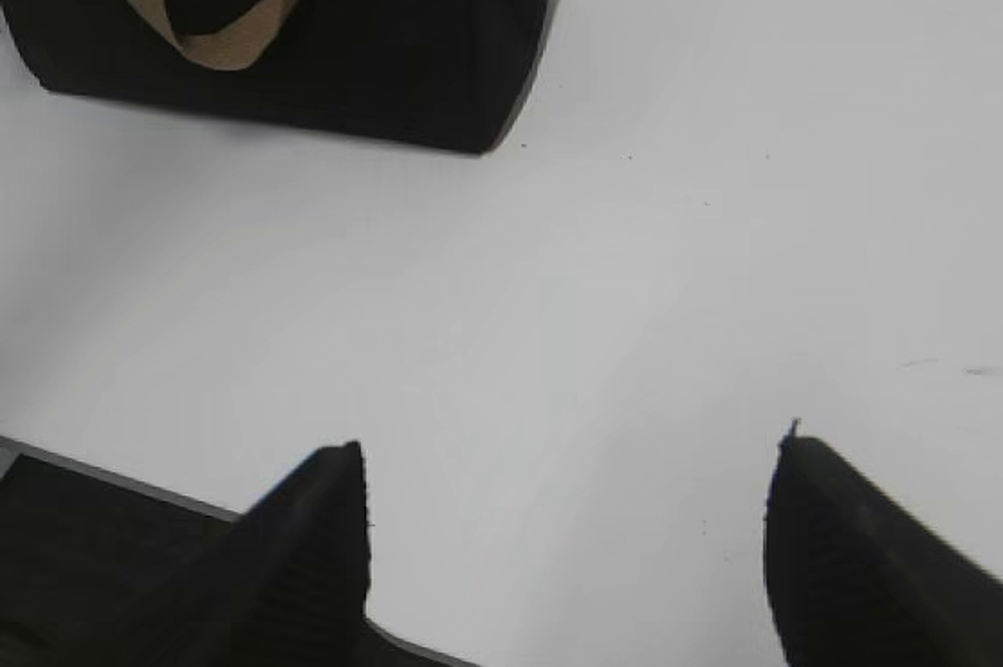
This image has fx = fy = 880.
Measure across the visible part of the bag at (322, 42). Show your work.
Real size ≈ 27.4 cm
Endpoints: (13, 42), (542, 42)
Size in pixels = 542 − 13 = 529 px
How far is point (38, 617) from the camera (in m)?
1.175
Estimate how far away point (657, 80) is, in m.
0.471
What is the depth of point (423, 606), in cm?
31.7
